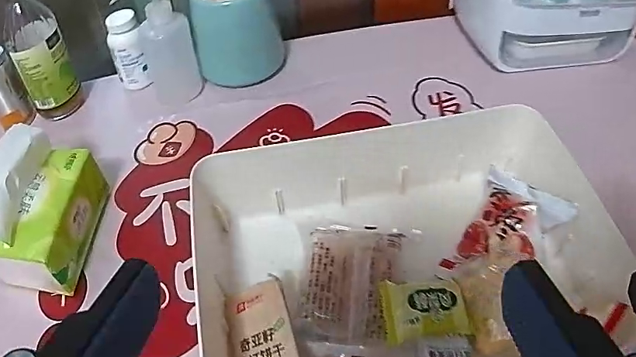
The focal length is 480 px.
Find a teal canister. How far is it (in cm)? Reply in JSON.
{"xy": [240, 47], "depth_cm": 55.0}
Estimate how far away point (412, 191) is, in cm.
46.0
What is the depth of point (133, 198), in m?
0.468
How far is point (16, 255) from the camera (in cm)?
34.1
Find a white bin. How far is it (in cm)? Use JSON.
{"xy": [421, 176], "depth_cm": 45.3}
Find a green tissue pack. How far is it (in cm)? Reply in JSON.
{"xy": [63, 201], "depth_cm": 38.2}
